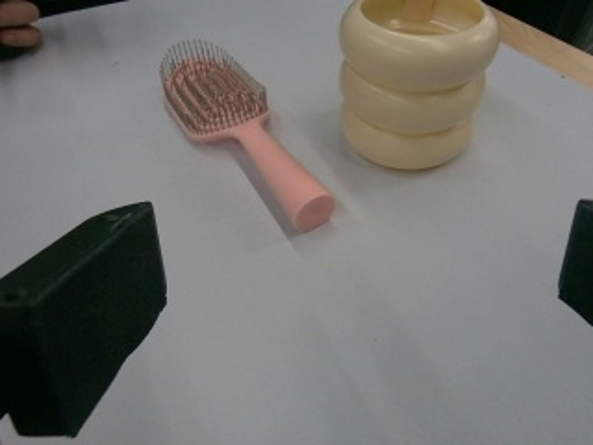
1. From the camera, how far is point (277, 195)?
26.5 cm
2. Could you estimate how far point (115, 243) is from the camera?
7.5 cm
3. If I'm looking through this camera, how far away is point (555, 141)?
30.7 cm
4. In terms of distance to the camera, which is greater: point (139, 75) or point (32, 177)?
point (139, 75)
